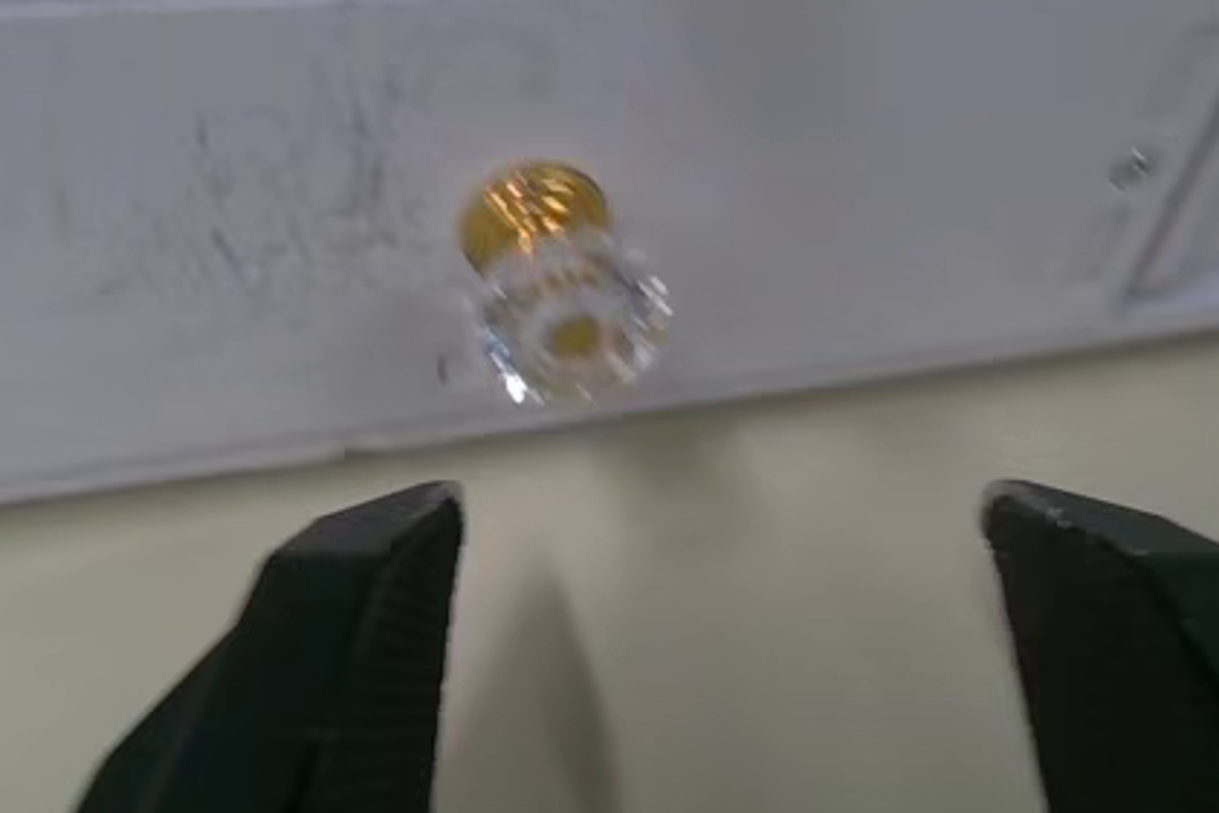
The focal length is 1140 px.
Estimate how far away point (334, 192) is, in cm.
10.0
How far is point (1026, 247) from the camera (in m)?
0.13
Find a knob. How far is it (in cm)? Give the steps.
Pixel: (568, 305)
Edges: (501, 175), (610, 392)
Span in the image = √((610 - 501)² + (392 - 175)²) = 243 px
Physical span ≈ 2.3 cm
Distance from the camera = focal length × physical span / span in the image = 1140 × 2.3 / 243 = 10.8 cm
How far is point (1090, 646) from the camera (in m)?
0.08
